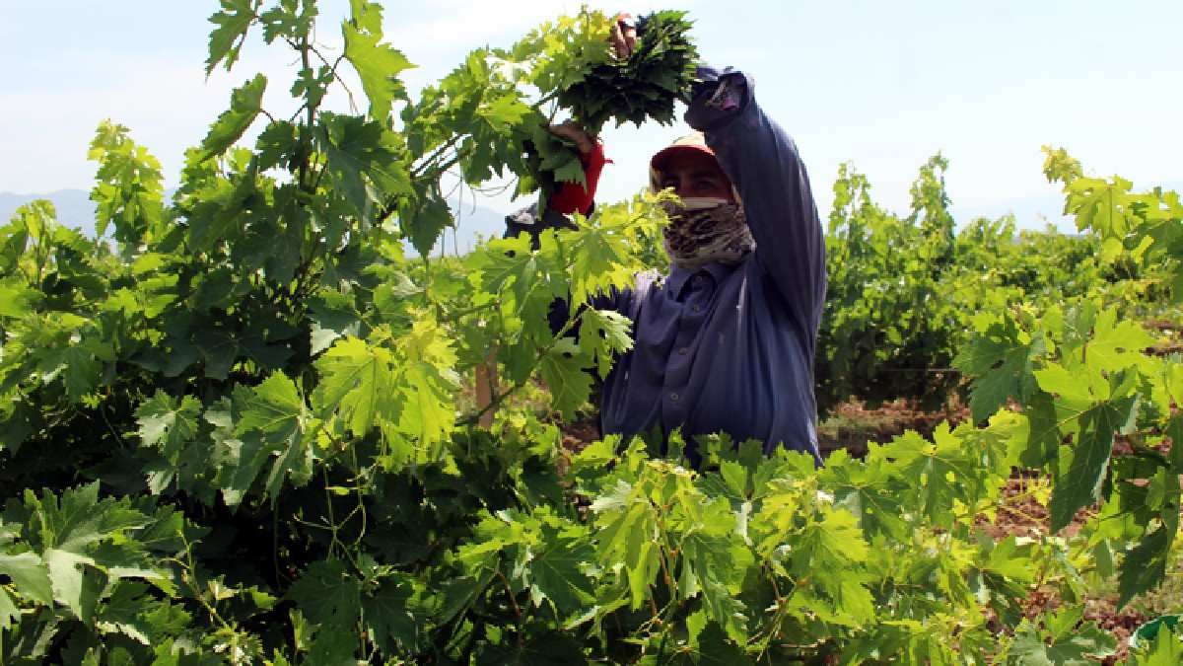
Of the pair the shirt sleeve at [764, 187] and the bunch of harvested grape leaves at [639, 77], the one farther out is the shirt sleeve.
In this image, the depth of the point at [291, 557] is roughly 2.1 m.
The depth of the patterned face scarf at [706, 233] is 2.8 m.
